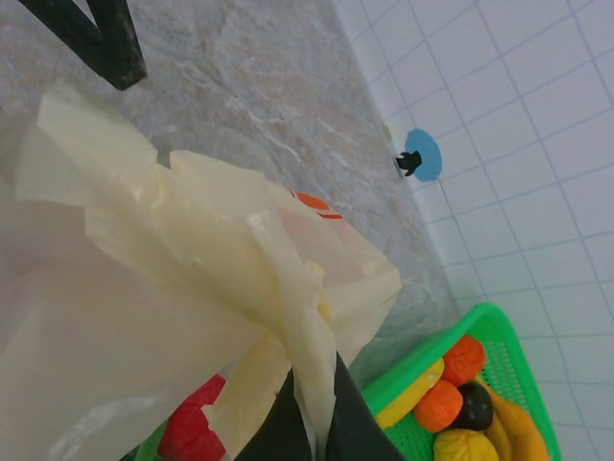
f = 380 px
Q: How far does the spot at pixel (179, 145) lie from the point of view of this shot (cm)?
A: It's about 37 centimeters away.
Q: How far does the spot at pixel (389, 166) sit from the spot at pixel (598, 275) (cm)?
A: Estimated: 32 centimeters.
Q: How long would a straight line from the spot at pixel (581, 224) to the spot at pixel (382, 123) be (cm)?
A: Around 33 centimeters, point to point.
